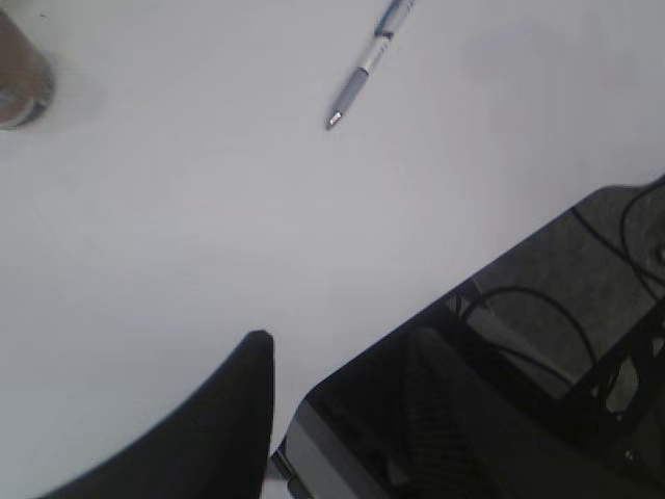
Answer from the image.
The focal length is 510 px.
> What distance lies between the pen and the tips of the gripper?
(1) 0.140 metres
(2) 0.349 metres
(3) 0.221 metres
(4) 0.088 metres
2
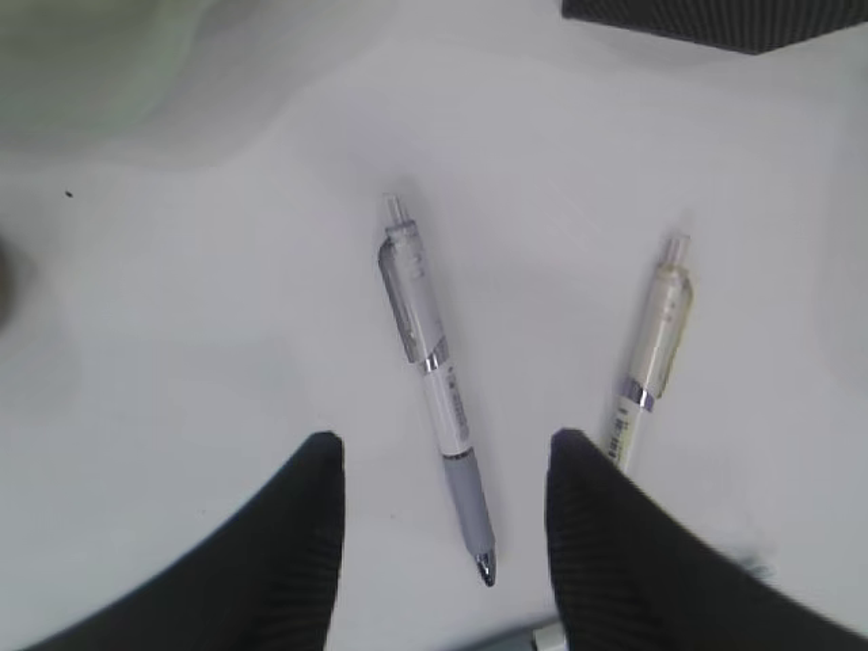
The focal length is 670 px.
> What distance lies between the pen at pixel <402, 265> and the tips of the gripper?
(1) 0.028 metres
(2) 0.057 metres
(3) 0.113 metres
(4) 0.225 metres
3
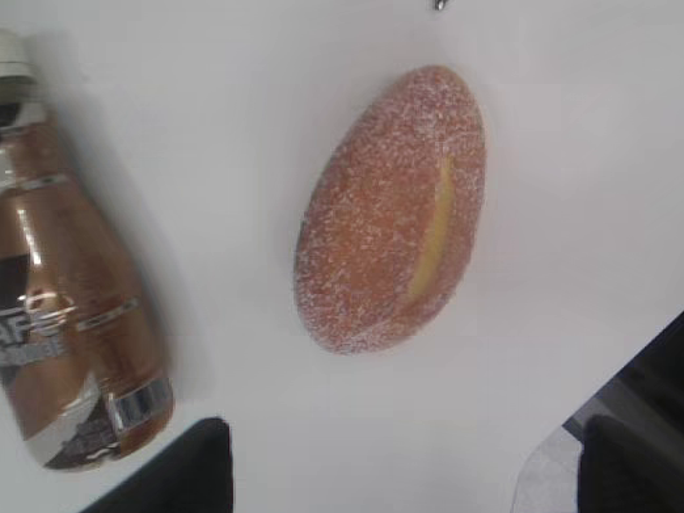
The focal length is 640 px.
> What distance lies between the bread and the tips of the gripper?
(1) 0.053 metres
(2) 0.026 metres
(3) 0.220 metres
(4) 0.107 metres
4
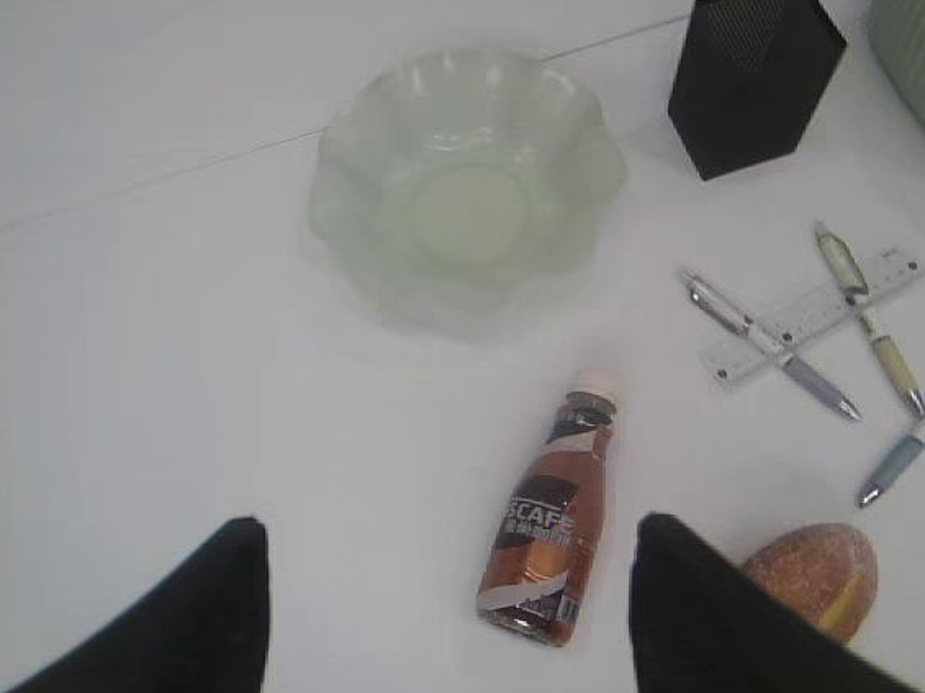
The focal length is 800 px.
> What distance lies between the bread and the tips of the gripper?
(1) 0.672 metres
(2) 0.375 metres
(3) 0.209 metres
2
